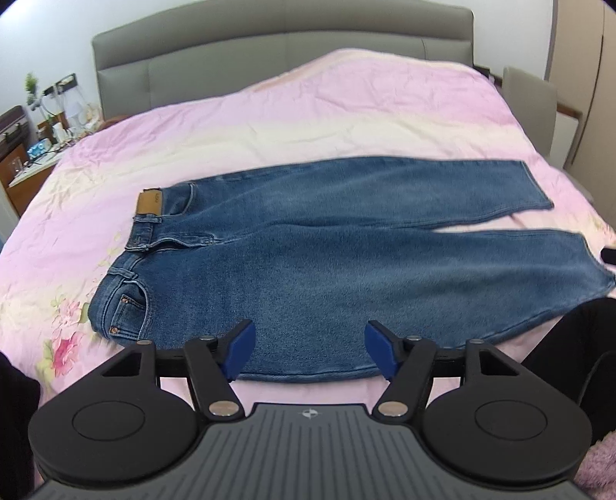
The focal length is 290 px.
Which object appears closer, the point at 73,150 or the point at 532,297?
the point at 532,297

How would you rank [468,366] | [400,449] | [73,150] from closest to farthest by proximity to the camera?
[400,449], [468,366], [73,150]

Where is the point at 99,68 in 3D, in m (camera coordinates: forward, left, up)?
(0.880, 0.966, 0.901)

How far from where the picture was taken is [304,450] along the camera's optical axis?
4.9 centimetres

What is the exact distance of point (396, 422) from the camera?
5.7 centimetres

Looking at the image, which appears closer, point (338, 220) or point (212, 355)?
point (212, 355)

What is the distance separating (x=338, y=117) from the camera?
2.389ft

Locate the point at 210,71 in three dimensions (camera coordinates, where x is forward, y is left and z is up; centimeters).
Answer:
(97.8, 38.7, 77.8)

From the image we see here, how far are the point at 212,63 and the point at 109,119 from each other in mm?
574

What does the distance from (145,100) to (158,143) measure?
1.830 ft

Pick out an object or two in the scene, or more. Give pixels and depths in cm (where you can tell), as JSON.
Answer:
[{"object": "jeans", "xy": [339, 265], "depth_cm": 39.7}, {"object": "cluttered bedside stand", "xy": [35, 154]}]

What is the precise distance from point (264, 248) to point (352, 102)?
63.4cm

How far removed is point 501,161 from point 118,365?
810 mm

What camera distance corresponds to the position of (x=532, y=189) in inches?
20.77

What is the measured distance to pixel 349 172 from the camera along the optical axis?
552mm

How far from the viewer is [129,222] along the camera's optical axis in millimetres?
481

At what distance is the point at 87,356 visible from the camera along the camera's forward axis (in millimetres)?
298

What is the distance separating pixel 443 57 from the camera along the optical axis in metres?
0.976
